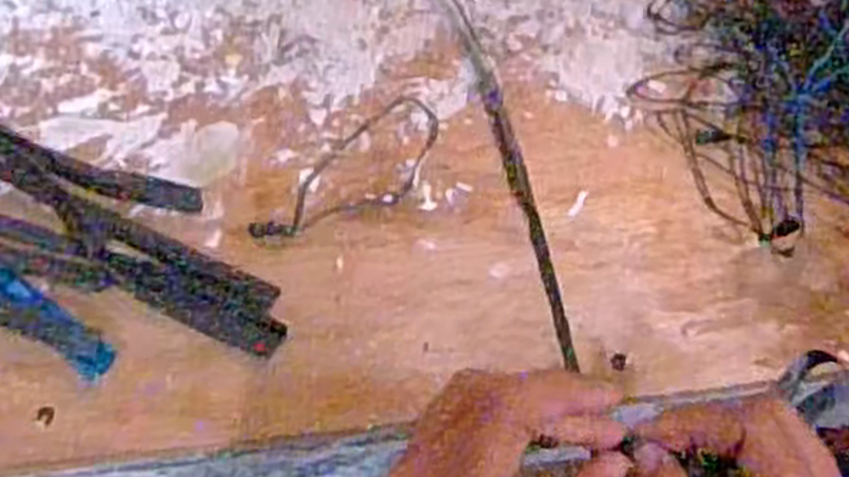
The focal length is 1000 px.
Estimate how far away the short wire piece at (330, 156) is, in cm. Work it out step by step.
Opposite edges: (251, 238), (432, 110)
True size ≈ 10.3 cm
Apparent size = √((432 - 251)² + (238 - 110)²) = 222 px
Distance from the camera = focal length · true size / apparent size = 1000 · 10.3 / 222 = 46.4 cm
